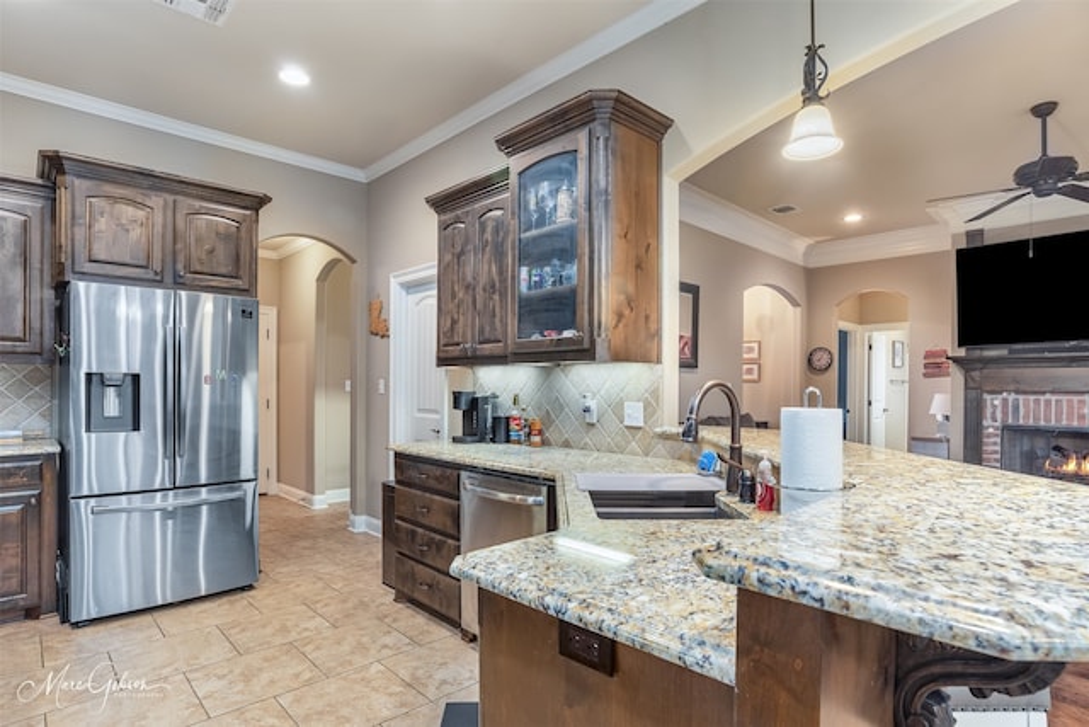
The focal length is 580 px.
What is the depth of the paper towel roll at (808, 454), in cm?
130.0
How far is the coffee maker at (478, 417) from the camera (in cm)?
368.1
